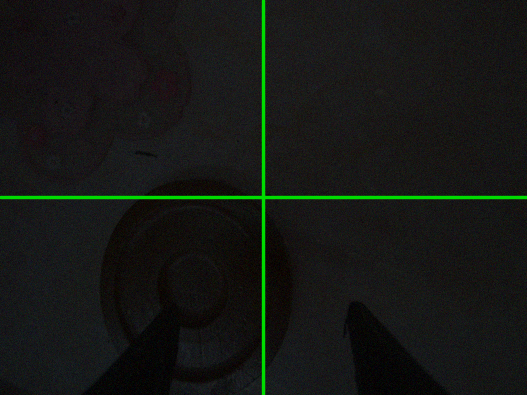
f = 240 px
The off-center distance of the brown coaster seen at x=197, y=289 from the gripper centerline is 4 cm left.
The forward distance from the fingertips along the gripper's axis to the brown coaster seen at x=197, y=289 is 4 cm.
